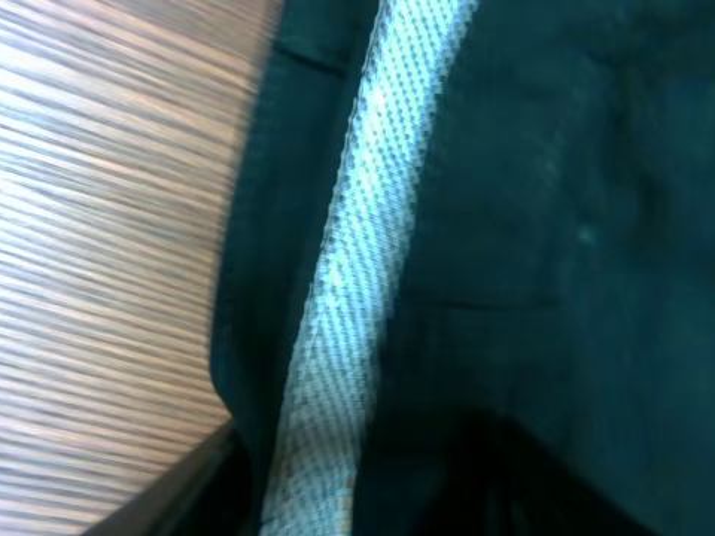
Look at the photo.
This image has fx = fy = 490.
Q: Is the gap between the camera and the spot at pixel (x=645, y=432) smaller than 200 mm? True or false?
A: True
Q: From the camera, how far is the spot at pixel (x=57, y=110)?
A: About 92 mm
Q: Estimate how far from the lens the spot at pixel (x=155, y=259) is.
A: About 98 mm
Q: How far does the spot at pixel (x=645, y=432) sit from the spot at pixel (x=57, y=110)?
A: About 164 mm
